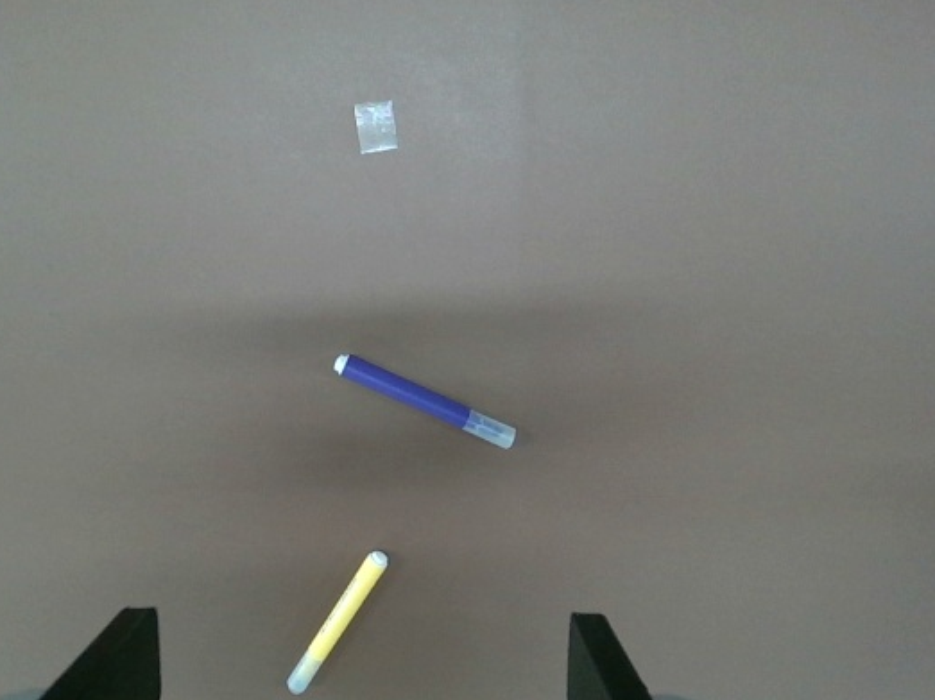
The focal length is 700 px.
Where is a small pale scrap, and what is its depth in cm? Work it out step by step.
Position in the image: (378, 128)
Endpoints: (372, 103), (380, 152)
Span in pixels = √((380 - 372)² + (152 - 103)²) = 50 px
True span ≈ 3.0 cm
Depth = focal length × true span / span in pixels = 700 × 3.0 / 50 = 42.0 cm
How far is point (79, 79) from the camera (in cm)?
43.1
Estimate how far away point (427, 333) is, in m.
0.47
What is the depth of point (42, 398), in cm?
48.3
